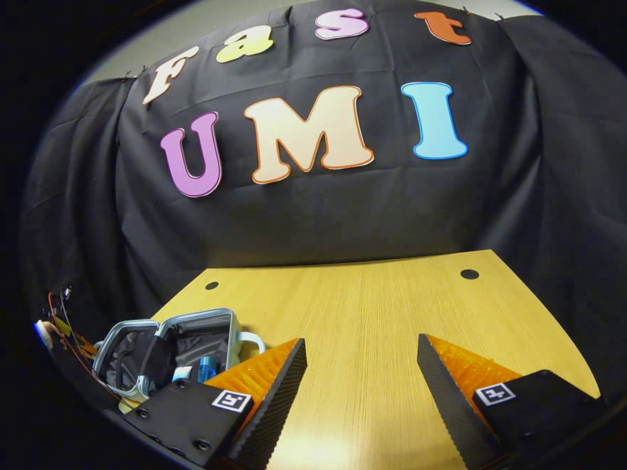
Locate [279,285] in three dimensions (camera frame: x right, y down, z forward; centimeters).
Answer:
(-11.7, 18.6, 72.6)

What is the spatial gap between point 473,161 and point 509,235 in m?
0.348

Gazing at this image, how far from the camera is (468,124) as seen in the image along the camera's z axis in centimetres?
50.3

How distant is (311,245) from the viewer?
0.770 metres

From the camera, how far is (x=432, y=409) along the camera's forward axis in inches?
8.57

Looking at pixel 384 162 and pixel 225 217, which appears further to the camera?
pixel 225 217

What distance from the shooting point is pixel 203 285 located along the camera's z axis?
0.826 meters

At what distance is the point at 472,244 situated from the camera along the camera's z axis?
25.65 inches

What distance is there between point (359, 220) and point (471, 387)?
2.157ft

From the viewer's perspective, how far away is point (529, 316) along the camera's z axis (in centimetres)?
30.9

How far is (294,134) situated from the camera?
0.639m

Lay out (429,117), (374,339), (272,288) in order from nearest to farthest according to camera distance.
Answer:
(374,339) → (429,117) → (272,288)

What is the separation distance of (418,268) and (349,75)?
2.471 ft

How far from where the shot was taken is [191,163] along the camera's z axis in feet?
2.318

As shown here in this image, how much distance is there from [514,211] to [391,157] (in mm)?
504

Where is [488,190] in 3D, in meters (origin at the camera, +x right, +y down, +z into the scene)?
(0.564, -0.182, 0.567)

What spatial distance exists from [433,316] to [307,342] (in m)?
0.300

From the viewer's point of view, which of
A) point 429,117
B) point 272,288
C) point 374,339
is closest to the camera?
point 374,339

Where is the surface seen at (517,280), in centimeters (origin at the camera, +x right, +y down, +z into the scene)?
(58.4, 14.7, 44.2)

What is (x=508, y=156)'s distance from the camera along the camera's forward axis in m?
0.502

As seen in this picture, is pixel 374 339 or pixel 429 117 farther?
pixel 429 117

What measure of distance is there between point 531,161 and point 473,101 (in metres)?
0.325
